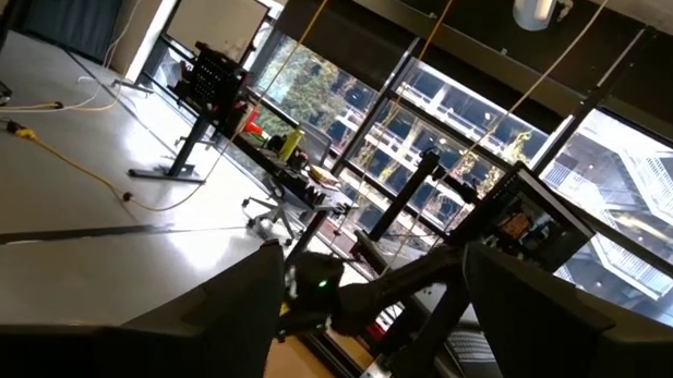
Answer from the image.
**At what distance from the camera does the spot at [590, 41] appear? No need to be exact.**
288 centimeters

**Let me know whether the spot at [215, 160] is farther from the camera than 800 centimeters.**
no

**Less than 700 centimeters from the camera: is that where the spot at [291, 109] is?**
yes

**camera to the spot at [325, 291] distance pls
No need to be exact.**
53 centimeters

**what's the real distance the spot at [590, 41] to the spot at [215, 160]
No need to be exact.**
364 centimeters

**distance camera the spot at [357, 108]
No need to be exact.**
368 centimeters

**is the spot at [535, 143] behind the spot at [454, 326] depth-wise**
yes

